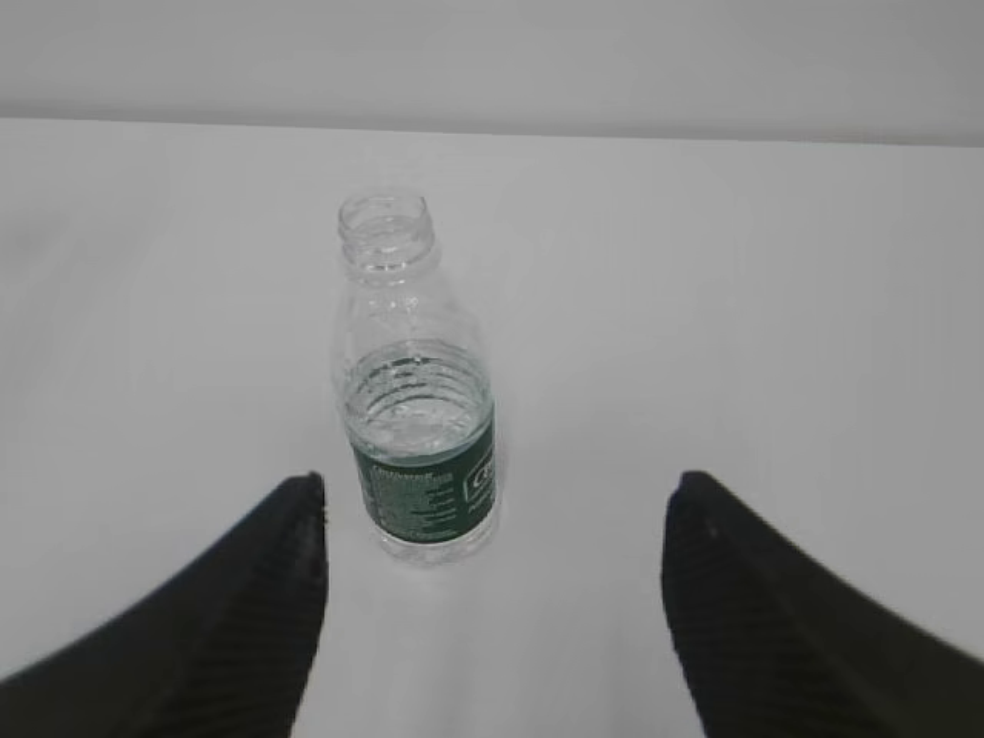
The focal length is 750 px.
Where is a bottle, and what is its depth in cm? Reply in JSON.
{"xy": [411, 377], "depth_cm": 26.3}
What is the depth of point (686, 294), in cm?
45.4
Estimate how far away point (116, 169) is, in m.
0.564
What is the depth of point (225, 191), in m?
0.541
